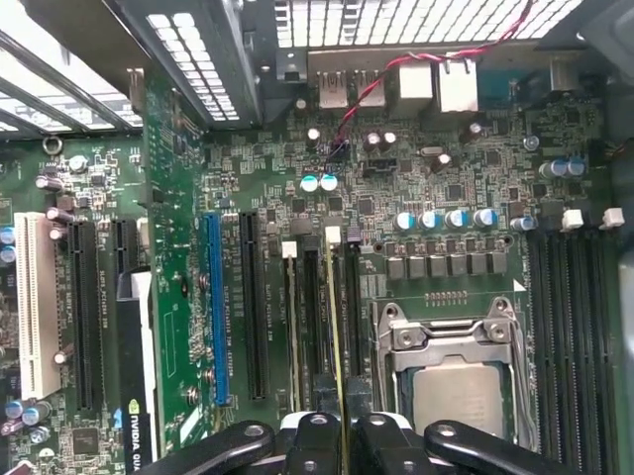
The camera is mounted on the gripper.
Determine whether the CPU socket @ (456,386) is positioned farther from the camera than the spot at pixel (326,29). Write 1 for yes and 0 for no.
1

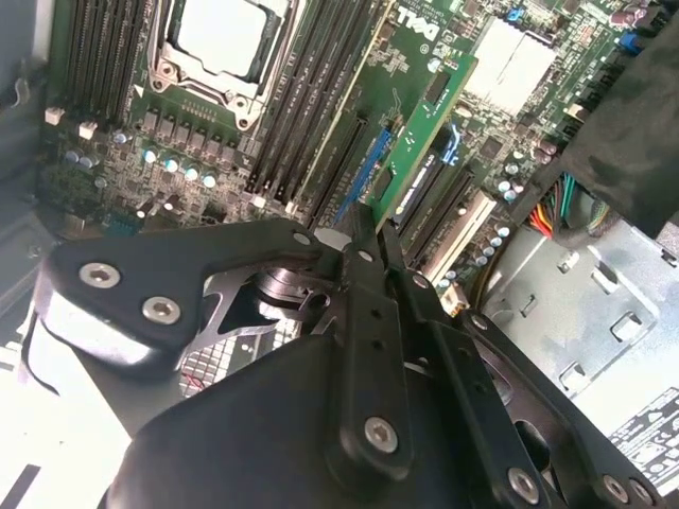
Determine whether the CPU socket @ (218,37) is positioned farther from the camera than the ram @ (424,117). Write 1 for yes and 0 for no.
1

